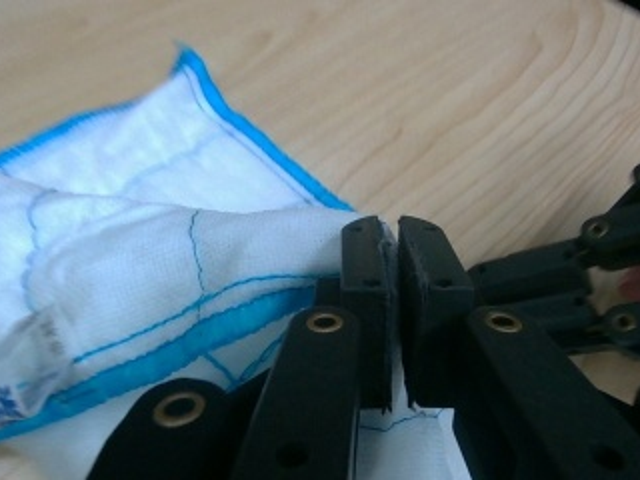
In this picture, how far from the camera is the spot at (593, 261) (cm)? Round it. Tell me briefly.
The depth of the spot at (593, 261) is 13 centimetres.
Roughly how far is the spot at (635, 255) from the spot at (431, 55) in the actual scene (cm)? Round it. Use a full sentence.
In the real scene, the spot at (635, 255) and the spot at (431, 55) are separated by 16 centimetres, point to point.
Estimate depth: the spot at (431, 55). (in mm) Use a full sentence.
The distance between the lens and the spot at (431, 55) is 237 millimetres.
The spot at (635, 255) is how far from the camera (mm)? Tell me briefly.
The spot at (635, 255) is at a depth of 123 millimetres.
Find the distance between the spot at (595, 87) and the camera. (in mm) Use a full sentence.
From where the picture was taken, the spot at (595, 87) is about 236 millimetres away.
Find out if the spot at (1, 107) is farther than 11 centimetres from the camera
Yes.
